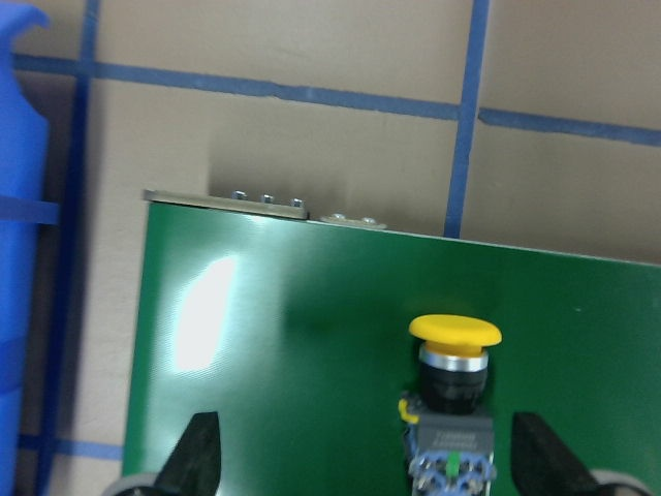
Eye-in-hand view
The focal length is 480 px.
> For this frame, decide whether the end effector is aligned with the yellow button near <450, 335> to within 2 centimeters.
no
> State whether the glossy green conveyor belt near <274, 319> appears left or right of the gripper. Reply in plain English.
The glossy green conveyor belt near <274, 319> is positioned to the gripper's left.
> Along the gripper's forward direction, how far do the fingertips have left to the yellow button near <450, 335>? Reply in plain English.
For the fingertips to be even with the yellow button near <450, 335>, the arm must advance 6.8 centimeters.
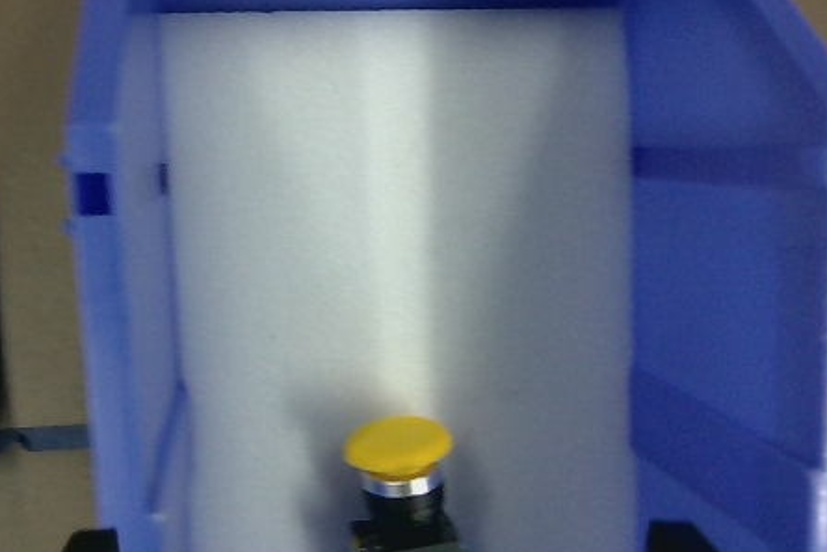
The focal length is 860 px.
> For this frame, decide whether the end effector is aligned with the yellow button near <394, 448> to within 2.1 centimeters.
no
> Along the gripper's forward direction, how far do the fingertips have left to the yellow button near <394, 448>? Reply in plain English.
For the fingertips to be even with the yellow button near <394, 448>, the arm must advance 14.2 centimeters.
